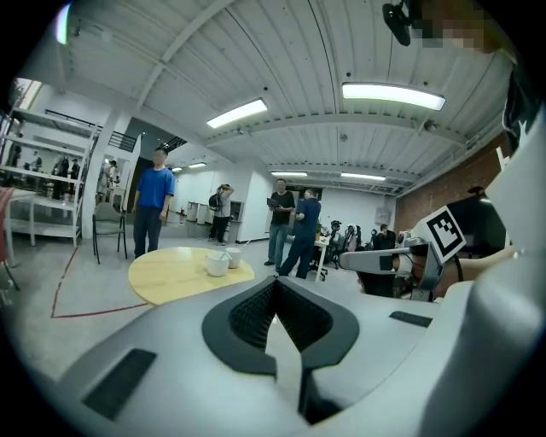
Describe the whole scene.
This is a wide, fisheye view of a large indoor workspace with a white ribbed ceiling and a grey floor, seen past a gripper in the foreground. A round yellowish table holds white containers, and several people stand around the room. There are shelves on the left, a brick wall on the right, and a square black-and-white marker near the gripper.
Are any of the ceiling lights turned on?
Yes, several are lit.
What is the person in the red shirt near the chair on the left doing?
The person standing near the chair on the left is wearing a blue shirt, not a red one.
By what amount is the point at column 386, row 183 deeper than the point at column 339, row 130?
Around 1.43 metres.
